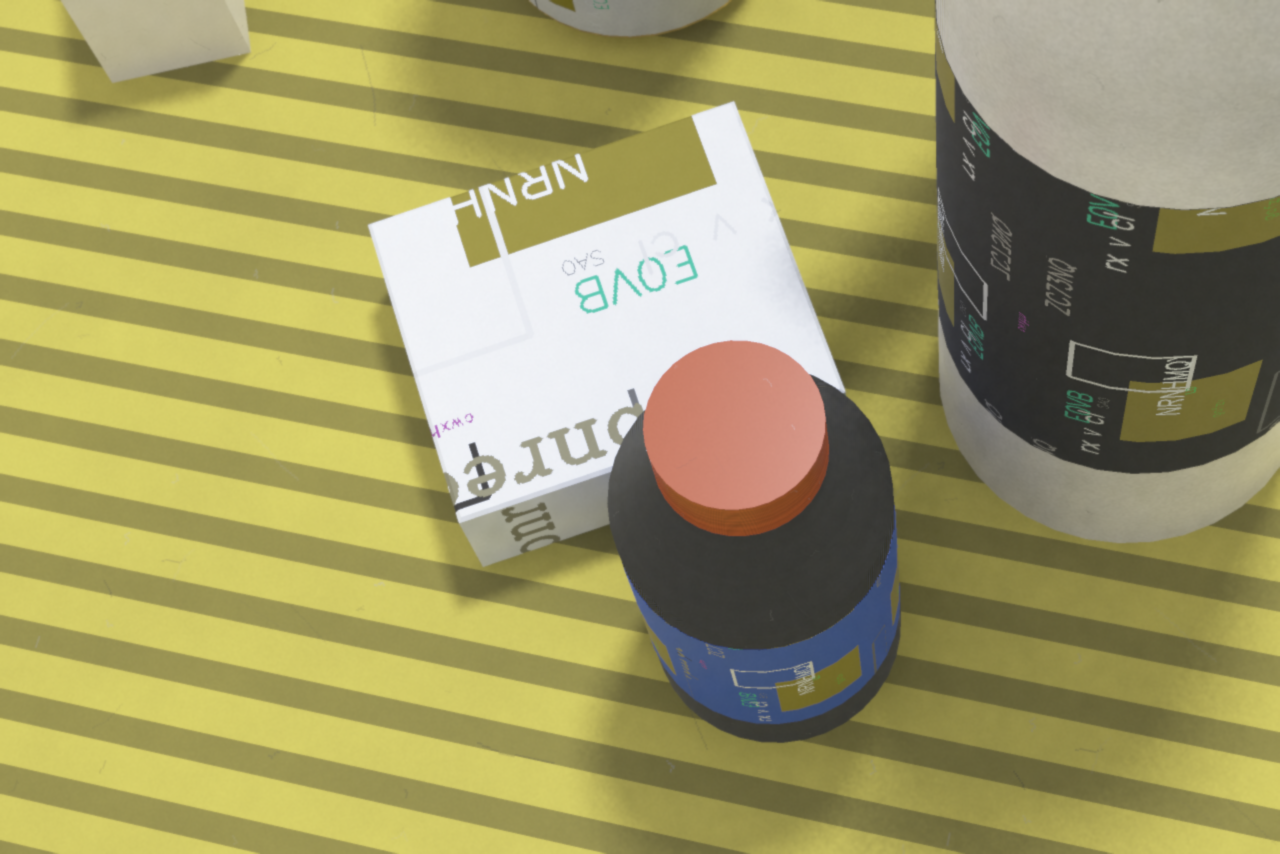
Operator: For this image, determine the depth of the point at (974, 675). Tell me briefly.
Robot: The depth is 493 mm.
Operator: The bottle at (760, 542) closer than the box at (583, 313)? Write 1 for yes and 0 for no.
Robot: 1
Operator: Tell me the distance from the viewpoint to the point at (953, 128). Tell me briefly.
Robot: 390 mm, roughly.
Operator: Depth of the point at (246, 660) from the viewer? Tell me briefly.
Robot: 513 mm or so.
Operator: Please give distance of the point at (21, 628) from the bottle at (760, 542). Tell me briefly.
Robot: Approximately 190 mm.
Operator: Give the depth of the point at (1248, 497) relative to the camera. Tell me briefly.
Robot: I'd estimate 498 mm.
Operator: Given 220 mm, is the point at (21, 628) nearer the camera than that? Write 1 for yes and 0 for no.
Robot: 0
